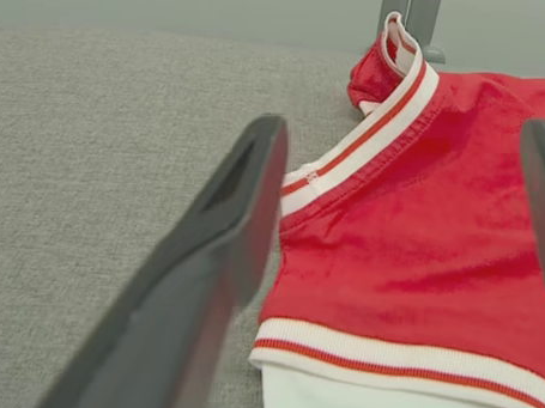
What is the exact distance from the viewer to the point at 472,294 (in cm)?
23.1

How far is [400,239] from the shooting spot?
9.57 inches

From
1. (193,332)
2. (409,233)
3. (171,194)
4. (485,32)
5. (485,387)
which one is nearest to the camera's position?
(193,332)

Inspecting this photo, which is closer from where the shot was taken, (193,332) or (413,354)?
(193,332)

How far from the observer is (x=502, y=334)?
0.715 feet

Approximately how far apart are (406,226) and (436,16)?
1.718 ft

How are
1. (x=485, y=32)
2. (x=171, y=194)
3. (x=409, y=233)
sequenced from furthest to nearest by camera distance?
1. (x=485, y=32)
2. (x=171, y=194)
3. (x=409, y=233)

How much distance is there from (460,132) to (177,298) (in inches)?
8.70

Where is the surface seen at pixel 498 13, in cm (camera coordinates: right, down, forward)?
(28.2, -23.7, 67.5)

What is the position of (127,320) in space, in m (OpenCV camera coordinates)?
(-0.016, 0.013, 0.074)

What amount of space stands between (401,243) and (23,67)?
25.2cm

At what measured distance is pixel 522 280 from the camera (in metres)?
0.237

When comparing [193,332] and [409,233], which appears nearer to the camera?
[193,332]

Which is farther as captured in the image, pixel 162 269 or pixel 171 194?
pixel 171 194

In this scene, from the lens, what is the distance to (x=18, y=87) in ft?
1.131

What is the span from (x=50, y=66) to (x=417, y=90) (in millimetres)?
230

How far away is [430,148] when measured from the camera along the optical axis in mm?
261

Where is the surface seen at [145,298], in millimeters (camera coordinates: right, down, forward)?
(-15, 11, 76)

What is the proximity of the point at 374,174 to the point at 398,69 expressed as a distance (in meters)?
0.074

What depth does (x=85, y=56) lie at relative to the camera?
0.383 meters

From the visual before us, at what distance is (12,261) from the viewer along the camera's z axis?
25.0cm

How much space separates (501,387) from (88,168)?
20.2cm

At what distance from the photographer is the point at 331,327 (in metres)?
0.219
